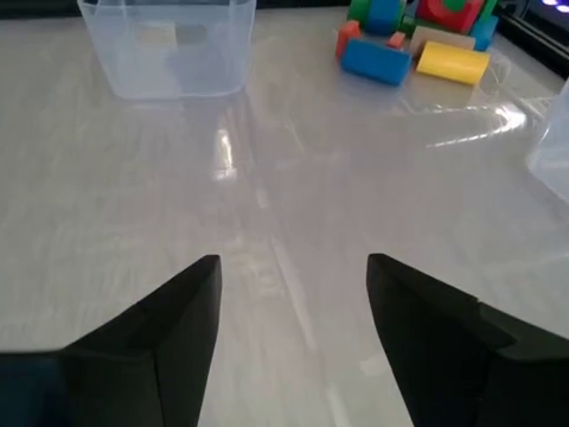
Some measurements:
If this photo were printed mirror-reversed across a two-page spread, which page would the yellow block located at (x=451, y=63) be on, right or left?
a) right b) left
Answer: b
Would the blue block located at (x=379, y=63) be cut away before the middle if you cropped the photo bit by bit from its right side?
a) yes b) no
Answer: a
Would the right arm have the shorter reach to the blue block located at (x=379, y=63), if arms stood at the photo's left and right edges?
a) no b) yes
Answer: b
